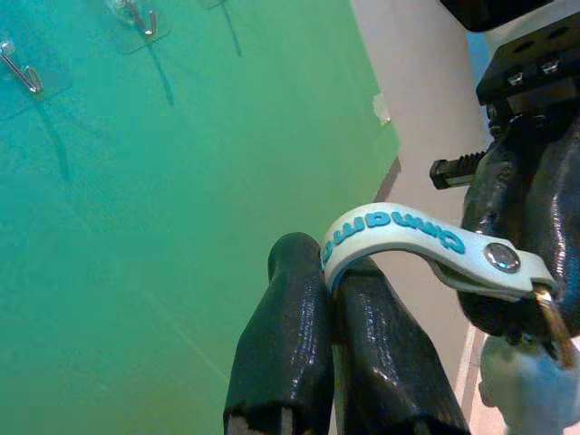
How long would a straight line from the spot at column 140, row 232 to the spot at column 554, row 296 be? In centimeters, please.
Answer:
23.8 centimeters.
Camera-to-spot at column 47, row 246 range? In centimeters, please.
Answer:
21.1 centimeters.
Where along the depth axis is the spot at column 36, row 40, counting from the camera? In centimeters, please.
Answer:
20.8 centimeters.
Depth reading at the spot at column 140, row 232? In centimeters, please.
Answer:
25.3 centimeters.
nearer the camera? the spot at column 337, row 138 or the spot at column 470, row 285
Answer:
The spot at column 470, row 285.
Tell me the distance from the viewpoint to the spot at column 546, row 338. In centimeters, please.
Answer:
7.9 centimeters.
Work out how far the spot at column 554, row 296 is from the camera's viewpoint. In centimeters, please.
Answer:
8.0 centimeters.
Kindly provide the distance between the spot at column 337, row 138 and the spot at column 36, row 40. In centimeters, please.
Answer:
31.6 centimeters.
